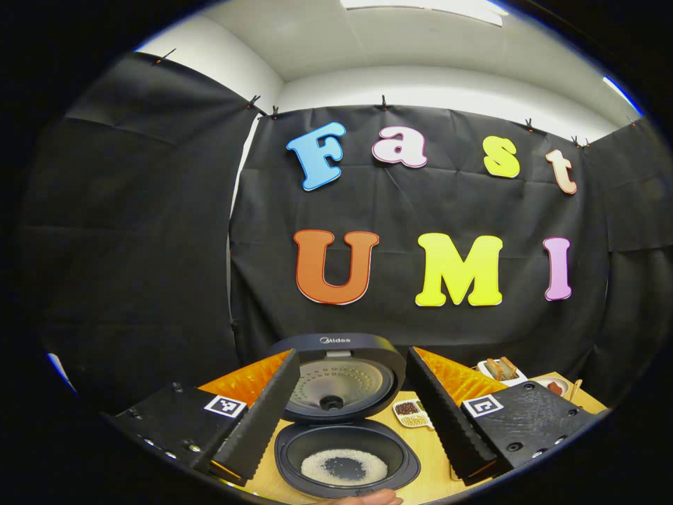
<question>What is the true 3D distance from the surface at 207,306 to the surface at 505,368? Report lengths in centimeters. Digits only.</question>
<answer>101.2</answer>
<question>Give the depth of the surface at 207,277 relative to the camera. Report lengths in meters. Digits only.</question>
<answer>0.740</answer>
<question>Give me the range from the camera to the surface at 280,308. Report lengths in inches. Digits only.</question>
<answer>30.3</answer>
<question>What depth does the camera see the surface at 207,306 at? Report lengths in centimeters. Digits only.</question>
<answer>72.6</answer>
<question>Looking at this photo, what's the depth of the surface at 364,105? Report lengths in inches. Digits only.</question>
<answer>31.5</answer>
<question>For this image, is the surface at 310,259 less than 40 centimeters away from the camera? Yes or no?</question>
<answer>No.</answer>
